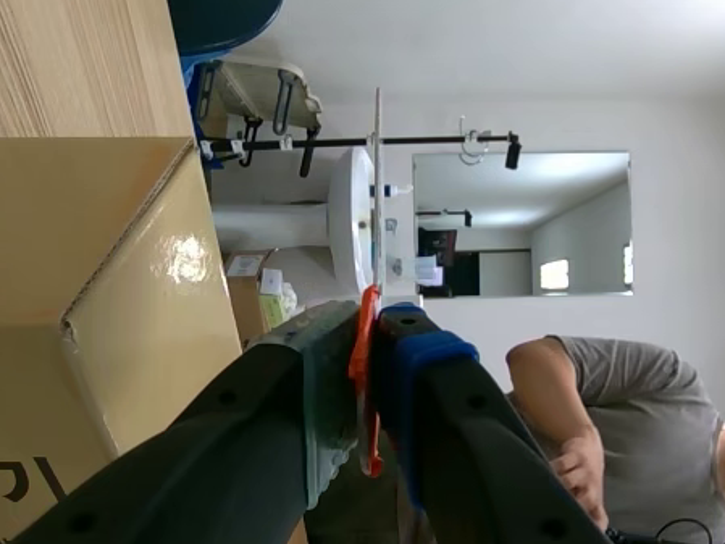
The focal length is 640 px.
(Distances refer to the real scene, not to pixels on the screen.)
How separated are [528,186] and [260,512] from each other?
2.850 meters

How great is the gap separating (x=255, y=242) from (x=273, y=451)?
7.801ft

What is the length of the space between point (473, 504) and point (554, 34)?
2.129m

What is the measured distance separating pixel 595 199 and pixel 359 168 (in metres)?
1.126

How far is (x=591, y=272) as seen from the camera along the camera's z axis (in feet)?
9.048

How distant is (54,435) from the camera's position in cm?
15.4

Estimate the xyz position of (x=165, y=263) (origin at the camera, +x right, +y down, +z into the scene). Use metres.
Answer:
(-0.056, -0.002, 0.188)

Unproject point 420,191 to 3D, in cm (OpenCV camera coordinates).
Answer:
(26.8, -36.4, 288.0)

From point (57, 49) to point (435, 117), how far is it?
232.8cm

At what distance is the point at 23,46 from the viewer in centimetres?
31.9

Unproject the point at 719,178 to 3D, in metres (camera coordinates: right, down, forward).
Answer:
(1.436, -0.381, 2.420)

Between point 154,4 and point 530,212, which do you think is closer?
point 154,4

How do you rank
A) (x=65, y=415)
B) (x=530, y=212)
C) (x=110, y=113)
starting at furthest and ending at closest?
(x=530, y=212), (x=110, y=113), (x=65, y=415)

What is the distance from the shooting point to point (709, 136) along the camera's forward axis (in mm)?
2427

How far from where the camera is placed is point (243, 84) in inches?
87.26

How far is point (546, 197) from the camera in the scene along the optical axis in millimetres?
2896

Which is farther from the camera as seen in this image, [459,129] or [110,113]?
[459,129]

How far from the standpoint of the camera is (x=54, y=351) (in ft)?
0.458

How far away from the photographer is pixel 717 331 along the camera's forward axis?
7.895ft

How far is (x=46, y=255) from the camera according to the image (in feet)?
0.516

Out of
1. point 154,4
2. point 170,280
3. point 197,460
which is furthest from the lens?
point 154,4

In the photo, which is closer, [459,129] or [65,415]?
[65,415]
